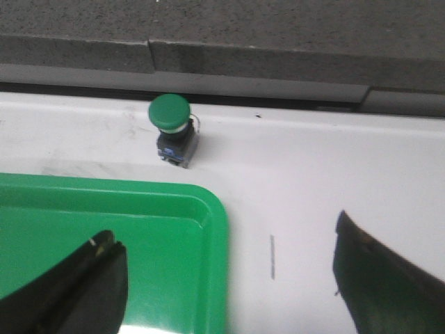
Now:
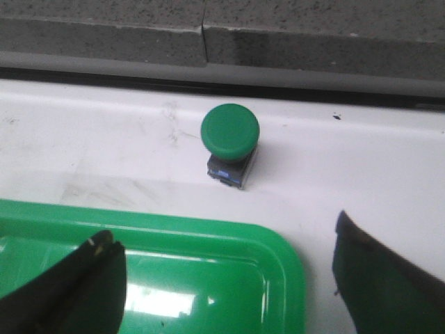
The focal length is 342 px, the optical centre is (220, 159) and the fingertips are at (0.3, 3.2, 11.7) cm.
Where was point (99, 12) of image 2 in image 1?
[73, 31]
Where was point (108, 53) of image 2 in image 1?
[80, 63]
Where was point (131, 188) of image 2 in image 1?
[96, 169]
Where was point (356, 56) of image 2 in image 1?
[257, 63]
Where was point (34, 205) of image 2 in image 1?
[20, 175]
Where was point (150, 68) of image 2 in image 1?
[113, 79]
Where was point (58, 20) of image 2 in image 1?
[42, 36]
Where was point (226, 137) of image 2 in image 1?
[166, 114]
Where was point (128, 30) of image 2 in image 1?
[95, 44]
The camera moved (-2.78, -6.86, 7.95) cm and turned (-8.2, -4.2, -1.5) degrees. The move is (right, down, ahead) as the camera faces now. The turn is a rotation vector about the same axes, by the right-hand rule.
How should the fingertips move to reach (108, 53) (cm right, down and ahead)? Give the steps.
Match in image 1: (80, 63)
Lens distortion: small
Corrected for the turn = (80, 63) rotated by (8.2, 4.2, 1.5) degrees = (105, 8)
Disparity in y = 8 − 53 = -45 px
Pixels from centre = 8 − 159 = -151 px
Depth = (focal length × move down − pixels from centre × move ahead) / disparity = (342 × (-6.86) − (-151) × 7.95) / (-45) = (-2346.12 − (-1200.45)) / (-45) = -1145.67 / (-45) = 25.5 cm
Right of the camera = (x − centre x) × depth / focal length = (108 − 220) × 25.5 / 342 = -8.4 cm
Down from the camera = (y − centre y) × depth / focal length = (53 − 159) × 25.5 / 342 = -7.9 cm
Offset = (right, down, depth) − fingertips = (-8.4, -7.9, 25.5) − (0.3, 3.2, 11.7) = (-8.7, -11.1, 13.8) cm
Between the fingers? no
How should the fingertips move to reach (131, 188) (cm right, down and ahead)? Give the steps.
Match in image 1: (96, 169)
Lens distortion: small
Corrected for the turn = (96, 169) rotated by (8.2, 4.2, 1.5) degrees = (123, 117)
Disparity in y = 117 − 188 = -71 px
Pixels from centre = 117 − 159 = -42 px
Depth = (focal length × move down − pixels from centre × move ahead) / disparity = (342 × (-6.86) − (-42) × 7.95) / (-71) = (-2346.12 − (-333.9)) / (-71) = -2012.22 / (-71) = 28.3 cm
Right of the camera = (x − centre x) × depth / focal length = (131 − 220) × 28.3 / 342 = -7.4 cm
Down from the camera = (y − centre y) × depth / focal length = (188 − 159) × 28.3 / 342 = 2.4 cm
Offset = (right, down, depth) − fingertips = (-7.4, 2.4, 28.3) − (0.3, 3.2, 11.7) = (-7.7, -0.8, 16.6) cm
Between the fingers? no
